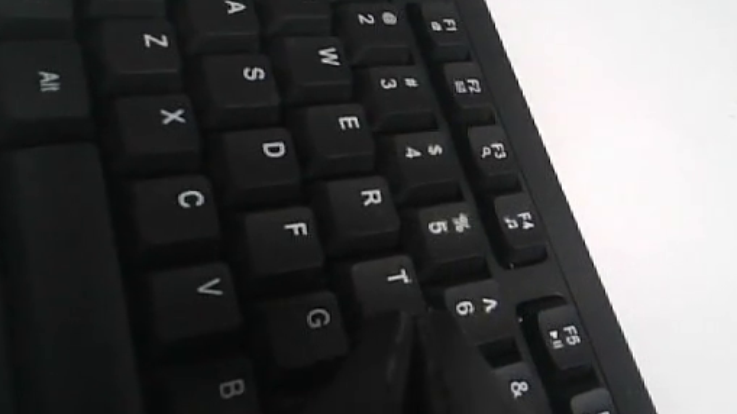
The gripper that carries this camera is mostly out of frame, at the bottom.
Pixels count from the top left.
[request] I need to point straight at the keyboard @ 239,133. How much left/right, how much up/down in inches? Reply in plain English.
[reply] 1.4 inches to the left and 1.3 inches up in the gripper frame.
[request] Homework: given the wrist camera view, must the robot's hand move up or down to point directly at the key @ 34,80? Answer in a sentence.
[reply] The gripper should go up.
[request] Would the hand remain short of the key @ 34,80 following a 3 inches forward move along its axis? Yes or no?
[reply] no
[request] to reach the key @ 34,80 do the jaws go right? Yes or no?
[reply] no
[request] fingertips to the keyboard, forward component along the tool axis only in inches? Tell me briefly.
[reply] Around 1.8 inches forward.
